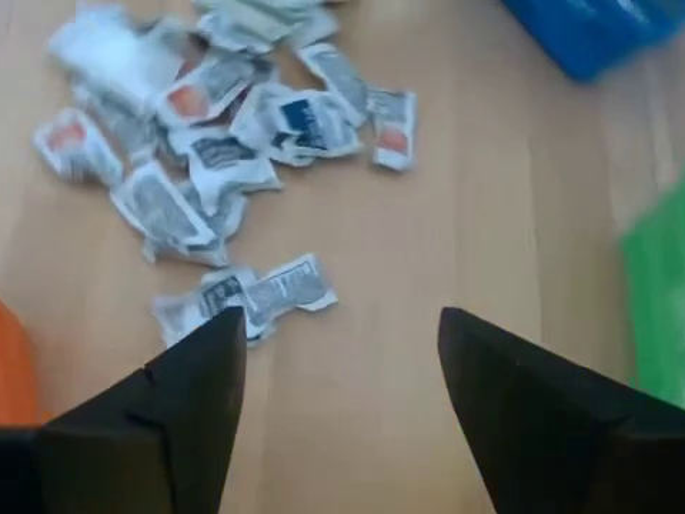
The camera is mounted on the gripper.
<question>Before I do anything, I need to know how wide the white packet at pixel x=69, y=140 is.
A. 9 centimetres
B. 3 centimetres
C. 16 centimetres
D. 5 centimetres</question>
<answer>B.</answer>
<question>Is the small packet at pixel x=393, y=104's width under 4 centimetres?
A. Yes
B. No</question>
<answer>A.</answer>
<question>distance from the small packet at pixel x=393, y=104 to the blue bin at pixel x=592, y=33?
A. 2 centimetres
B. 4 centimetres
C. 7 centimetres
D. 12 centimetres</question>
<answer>D.</answer>
